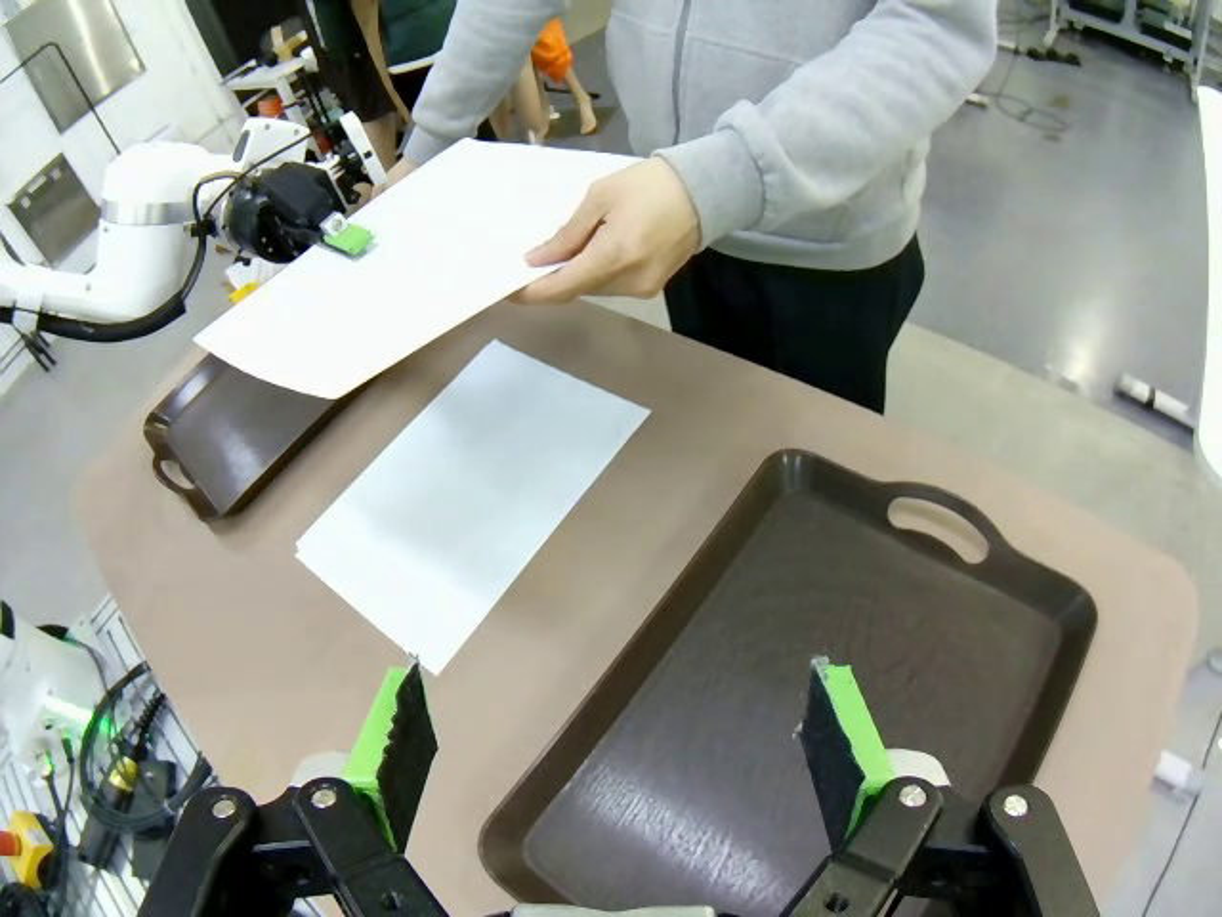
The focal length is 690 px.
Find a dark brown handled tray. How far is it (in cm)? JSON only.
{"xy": [673, 797], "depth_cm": 42.2}
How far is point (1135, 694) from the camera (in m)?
0.386
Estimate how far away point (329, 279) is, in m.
0.478
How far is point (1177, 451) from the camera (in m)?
1.397
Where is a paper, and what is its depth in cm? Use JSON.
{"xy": [422, 545], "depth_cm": 58.7}
